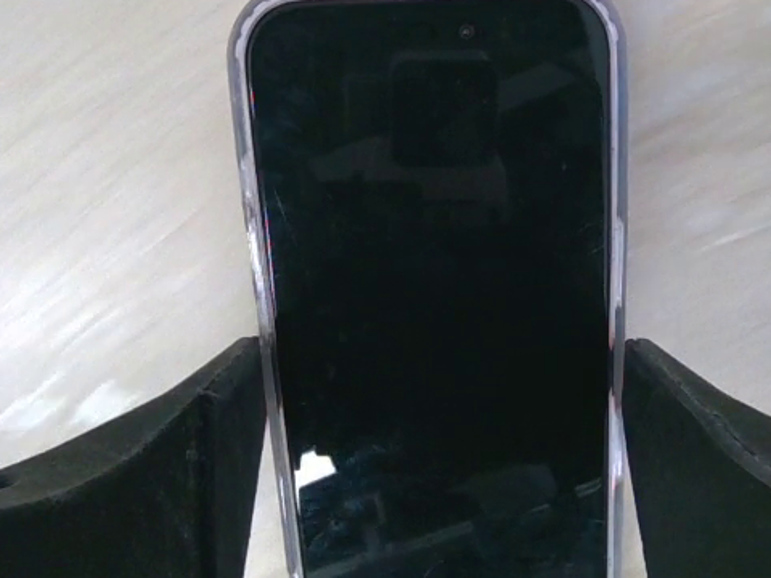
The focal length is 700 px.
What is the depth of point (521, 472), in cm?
15.0
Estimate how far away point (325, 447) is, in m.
0.15
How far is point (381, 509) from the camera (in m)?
0.15
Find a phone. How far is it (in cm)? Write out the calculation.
Pixel: (429, 118)
Opposite edges: (261, 323), (621, 312)
Apparent span = sqrt((621 - 261)^2 + (323 - 312)^2) = 360 px
Actual span ≈ 7.3 cm
Depth = focal length * actual span / apparent span = 700 * 7.3 / 360 = 14.2 cm
